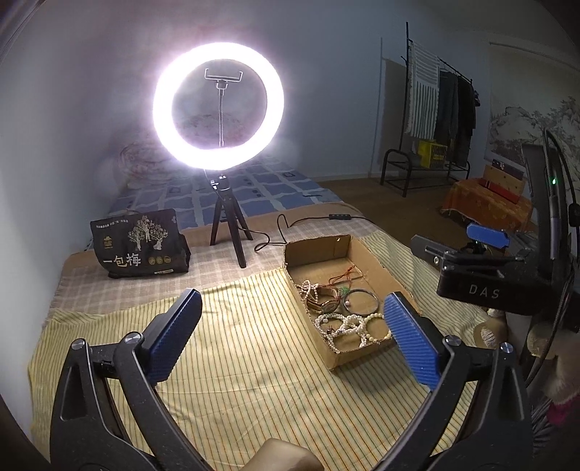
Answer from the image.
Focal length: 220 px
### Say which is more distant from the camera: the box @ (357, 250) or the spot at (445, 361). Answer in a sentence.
Of the box @ (357, 250) and the spot at (445, 361), the one farther from the camera is the box @ (357, 250).

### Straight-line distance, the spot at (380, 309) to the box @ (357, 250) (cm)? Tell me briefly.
The spot at (380, 309) and the box @ (357, 250) are 14.5 centimeters apart.

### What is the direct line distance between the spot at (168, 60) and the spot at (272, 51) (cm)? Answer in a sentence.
Measured point to point, the spot at (168, 60) and the spot at (272, 51) are 77.4 centimeters apart.

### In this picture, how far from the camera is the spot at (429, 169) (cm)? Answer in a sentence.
In this image, the depth of the spot at (429, 169) is roughly 189.7 centimeters.

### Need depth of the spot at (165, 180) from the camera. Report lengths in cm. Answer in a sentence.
The z-distance from the camera to the spot at (165, 180) is 102.5 centimeters.

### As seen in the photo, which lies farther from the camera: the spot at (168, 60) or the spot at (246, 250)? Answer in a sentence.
Of the pair the spot at (168, 60) and the spot at (246, 250), the one farther out is the spot at (168, 60).

